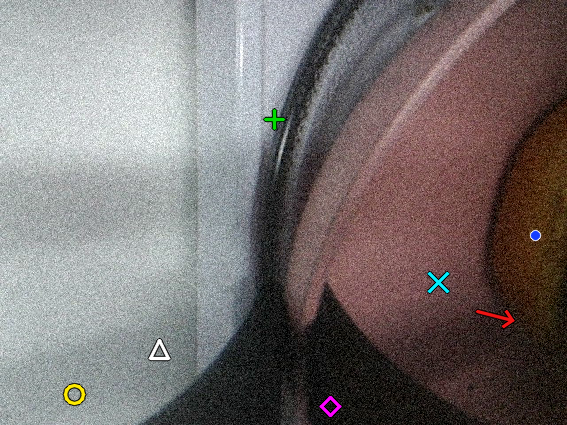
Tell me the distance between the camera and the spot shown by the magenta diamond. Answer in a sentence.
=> The camera is 67 mm from the spot shown by the magenta diamond.
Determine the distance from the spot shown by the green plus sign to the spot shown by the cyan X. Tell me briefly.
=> ~67 mm
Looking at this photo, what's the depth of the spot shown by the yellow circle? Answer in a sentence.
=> The spot shown by the yellow circle sits about 152 mm away.
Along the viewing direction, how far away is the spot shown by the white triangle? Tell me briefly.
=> I'd say 167 mm.
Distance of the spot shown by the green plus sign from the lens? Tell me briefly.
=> Maybe 129 mm.
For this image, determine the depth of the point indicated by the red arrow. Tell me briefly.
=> Maybe 141 mm.
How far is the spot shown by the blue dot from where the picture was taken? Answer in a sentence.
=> The camera is 119 mm from the spot shown by the blue dot.
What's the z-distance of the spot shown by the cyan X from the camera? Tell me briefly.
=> It's roughly 128 mm from the lens.
